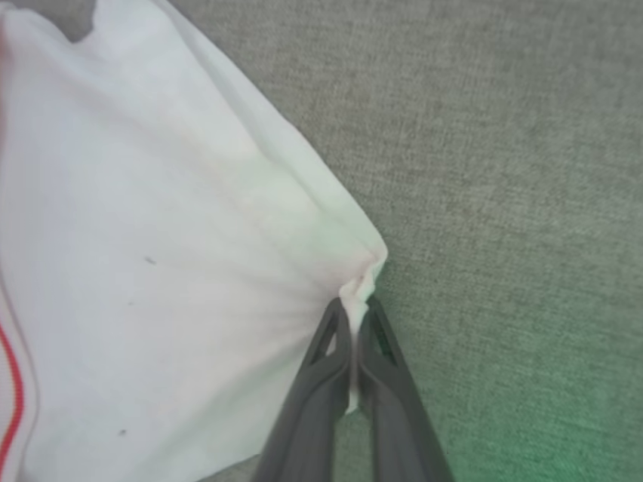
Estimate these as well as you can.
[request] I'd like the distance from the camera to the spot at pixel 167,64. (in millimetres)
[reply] Roughly 105 millimetres from the viewpoint.
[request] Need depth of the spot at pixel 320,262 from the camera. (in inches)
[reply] Looks like 3.6 inches.
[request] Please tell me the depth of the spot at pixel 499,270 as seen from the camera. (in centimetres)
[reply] Maybe 8.4 centimetres.
